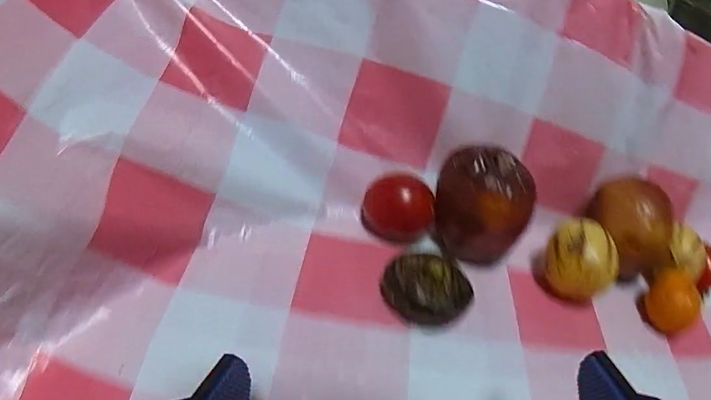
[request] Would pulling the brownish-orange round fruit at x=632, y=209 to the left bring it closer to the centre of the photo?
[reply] yes
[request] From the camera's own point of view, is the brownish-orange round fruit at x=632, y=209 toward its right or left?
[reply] right
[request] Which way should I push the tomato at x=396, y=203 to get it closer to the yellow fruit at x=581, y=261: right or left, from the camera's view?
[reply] right
